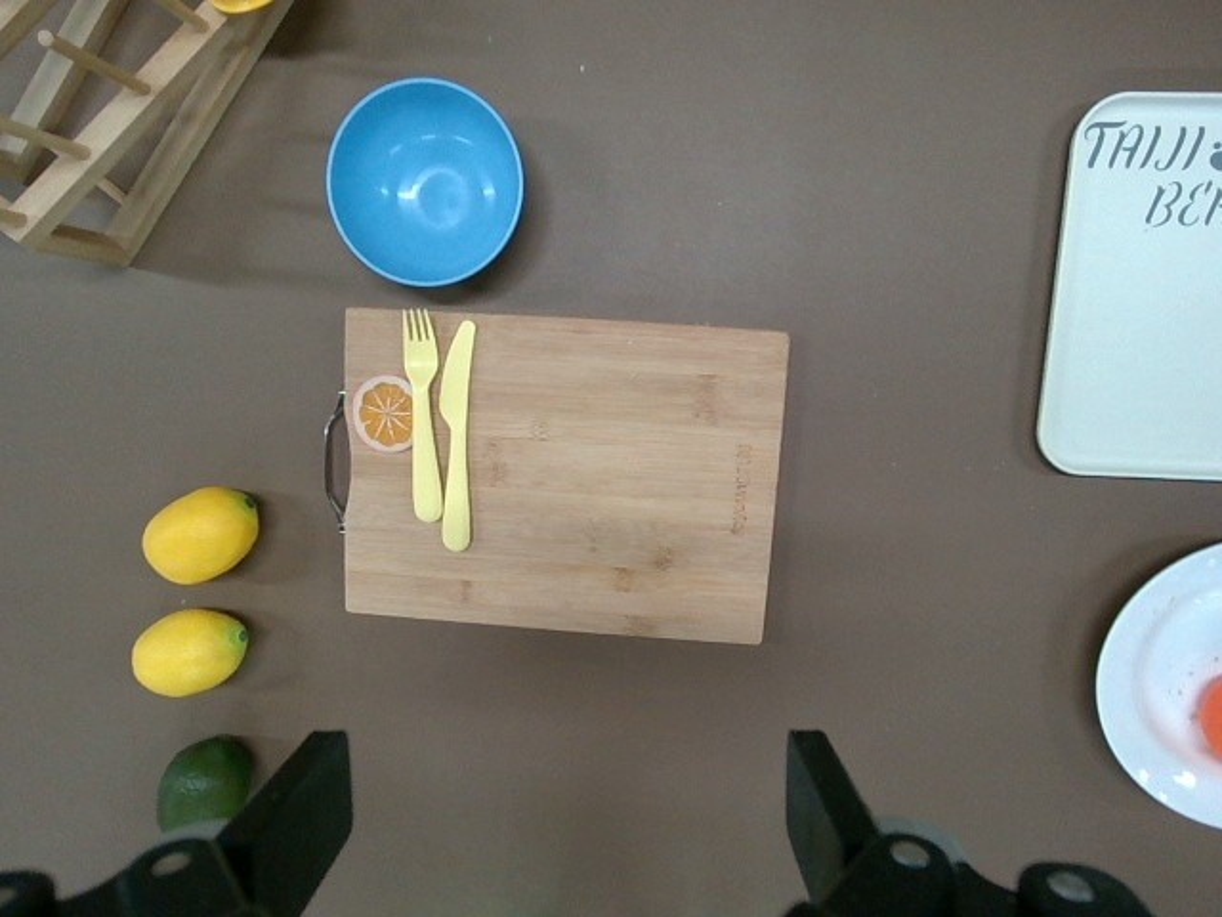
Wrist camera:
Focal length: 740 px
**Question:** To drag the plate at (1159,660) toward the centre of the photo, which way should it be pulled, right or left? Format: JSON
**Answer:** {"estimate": "left"}

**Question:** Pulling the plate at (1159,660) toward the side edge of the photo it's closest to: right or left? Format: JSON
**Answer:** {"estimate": "right"}

